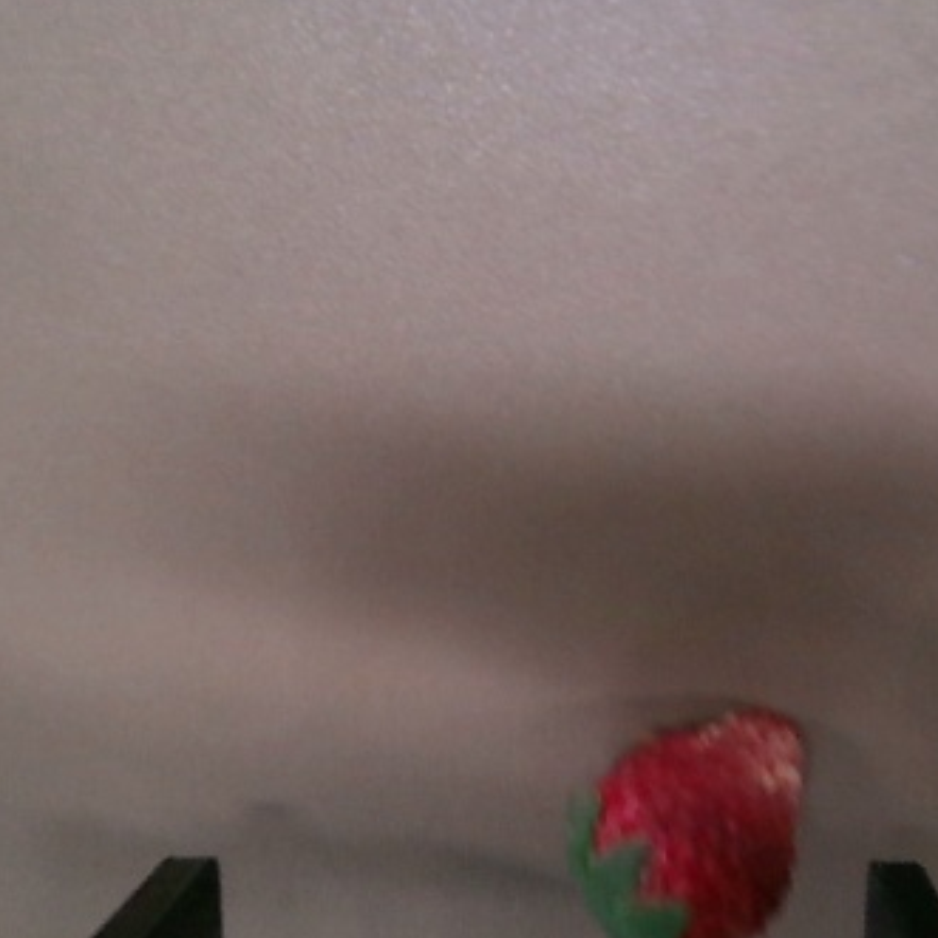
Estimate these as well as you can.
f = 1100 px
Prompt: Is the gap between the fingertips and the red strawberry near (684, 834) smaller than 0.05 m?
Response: Yes

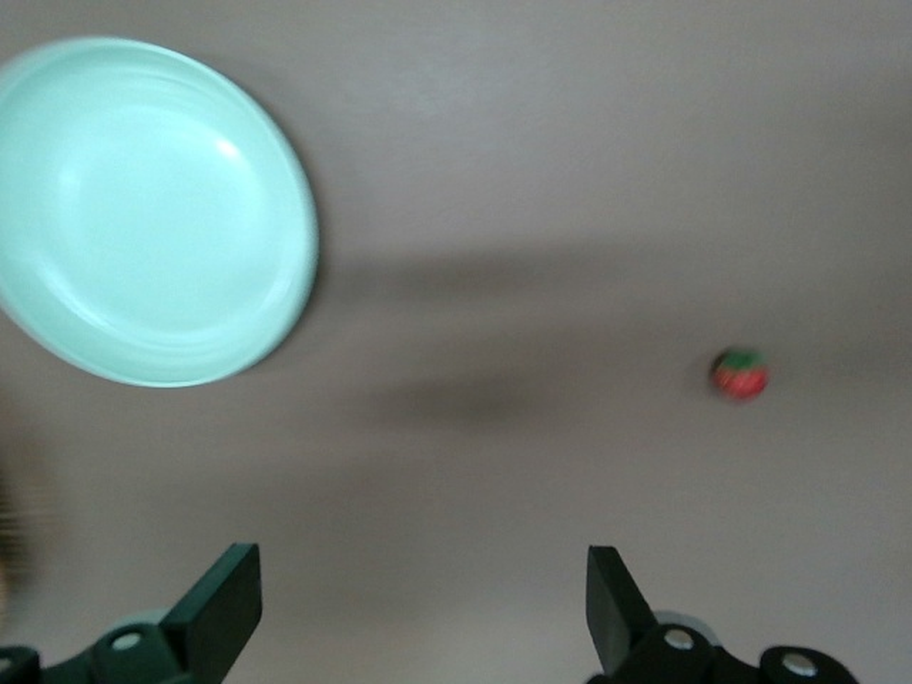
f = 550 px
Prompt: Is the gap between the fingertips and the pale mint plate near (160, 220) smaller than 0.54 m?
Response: Yes

